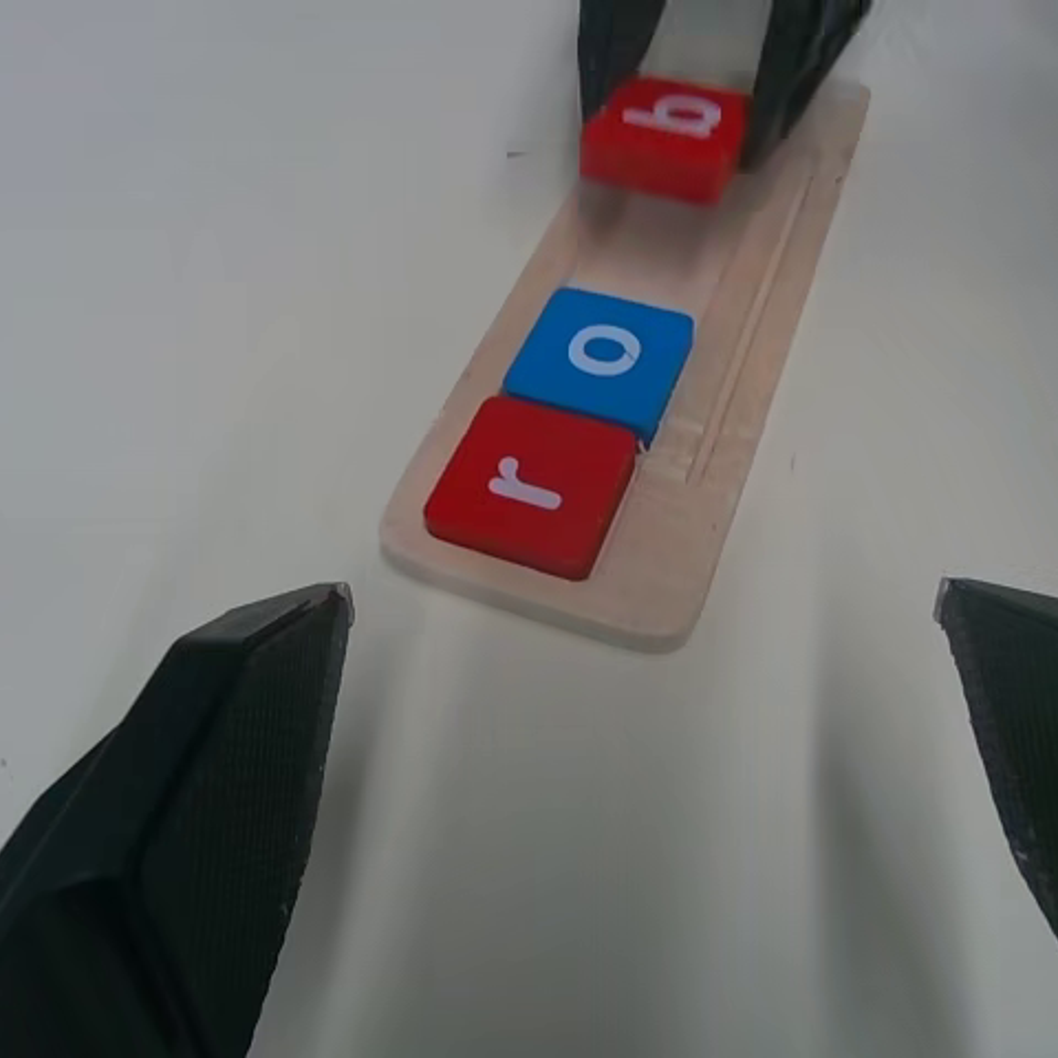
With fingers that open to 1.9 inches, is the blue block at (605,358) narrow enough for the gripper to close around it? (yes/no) Yes.
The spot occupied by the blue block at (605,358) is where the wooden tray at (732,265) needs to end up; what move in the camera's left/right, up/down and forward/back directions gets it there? Left by 1.0 inches; down by 0.9 inches; back by 0.7 inches.
